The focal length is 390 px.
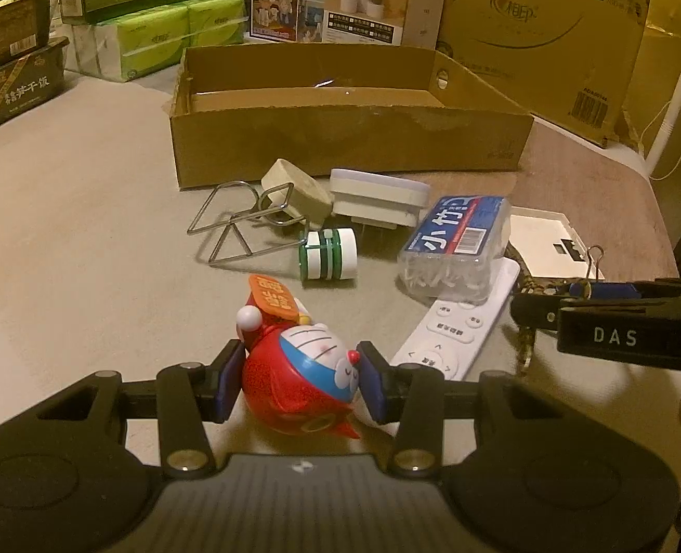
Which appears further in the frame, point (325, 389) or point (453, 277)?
point (453, 277)

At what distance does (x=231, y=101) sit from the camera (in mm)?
401

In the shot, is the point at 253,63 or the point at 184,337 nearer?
the point at 184,337

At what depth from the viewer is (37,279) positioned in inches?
7.95

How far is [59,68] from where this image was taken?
39.4 centimetres

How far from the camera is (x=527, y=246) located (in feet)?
0.948

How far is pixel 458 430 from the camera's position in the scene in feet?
0.594

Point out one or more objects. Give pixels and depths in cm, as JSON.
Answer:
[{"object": "shallow brown cardboard tray", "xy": [354, 144], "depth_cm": 29.5}, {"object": "round red-and-blue plastic cat figurine", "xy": [299, 383], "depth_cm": 12.1}]

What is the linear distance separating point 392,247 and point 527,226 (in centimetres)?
13.7

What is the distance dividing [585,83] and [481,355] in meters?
0.490

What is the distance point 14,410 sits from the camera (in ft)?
0.467

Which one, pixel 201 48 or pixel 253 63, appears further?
pixel 253 63

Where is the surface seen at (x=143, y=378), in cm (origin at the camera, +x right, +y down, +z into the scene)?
(-10.0, 5.4, 17.6)

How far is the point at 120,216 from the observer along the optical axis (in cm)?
25.4

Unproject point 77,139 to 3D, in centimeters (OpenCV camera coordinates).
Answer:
(-28.0, -14.5, 32.6)

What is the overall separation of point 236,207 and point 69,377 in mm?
168

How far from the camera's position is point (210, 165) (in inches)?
10.69

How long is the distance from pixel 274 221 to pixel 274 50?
277 millimetres
